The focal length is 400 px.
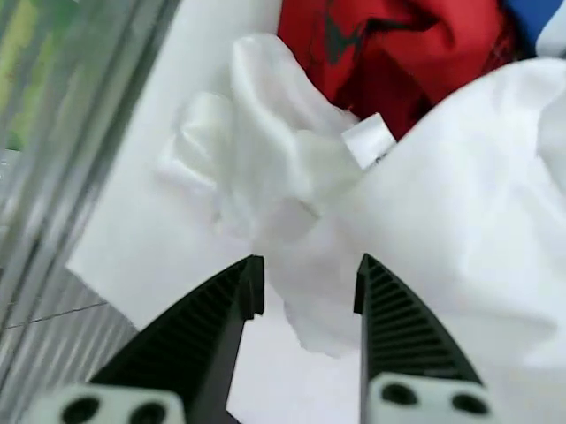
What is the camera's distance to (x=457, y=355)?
0.085 meters

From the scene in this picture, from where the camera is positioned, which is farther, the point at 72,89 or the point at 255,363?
the point at 72,89

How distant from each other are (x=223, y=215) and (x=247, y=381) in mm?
112

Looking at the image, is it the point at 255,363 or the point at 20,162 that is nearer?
the point at 255,363

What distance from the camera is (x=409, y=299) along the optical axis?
0.347 feet

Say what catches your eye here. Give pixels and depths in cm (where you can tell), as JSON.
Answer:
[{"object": "red shirt", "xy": [389, 44], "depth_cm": 15.1}, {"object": "white shirt", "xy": [425, 230]}]

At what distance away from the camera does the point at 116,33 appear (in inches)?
11.84

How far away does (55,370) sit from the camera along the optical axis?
14.42 inches

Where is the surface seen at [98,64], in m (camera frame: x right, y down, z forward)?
(-0.141, -0.112, 0.307)

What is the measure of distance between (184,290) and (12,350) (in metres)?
0.198

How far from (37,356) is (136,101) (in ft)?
0.813

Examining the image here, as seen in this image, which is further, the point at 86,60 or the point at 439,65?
the point at 86,60

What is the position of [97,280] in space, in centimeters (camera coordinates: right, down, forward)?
(-14.2, 5.3, 30.9)

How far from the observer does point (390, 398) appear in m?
0.074

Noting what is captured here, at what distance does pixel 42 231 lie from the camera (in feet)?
1.096

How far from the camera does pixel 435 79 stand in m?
0.140

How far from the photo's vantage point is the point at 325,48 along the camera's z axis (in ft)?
0.593

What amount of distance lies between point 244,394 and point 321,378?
0.056m
